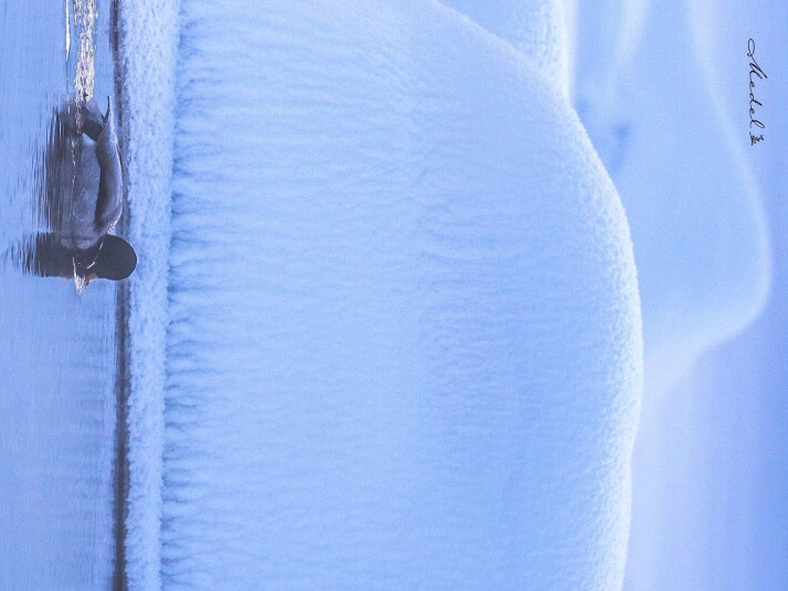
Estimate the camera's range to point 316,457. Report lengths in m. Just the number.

3.753

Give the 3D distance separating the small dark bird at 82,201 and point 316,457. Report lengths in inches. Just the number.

30.4

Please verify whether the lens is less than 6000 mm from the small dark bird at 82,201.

Yes.

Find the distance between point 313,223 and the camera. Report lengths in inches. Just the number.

150.8

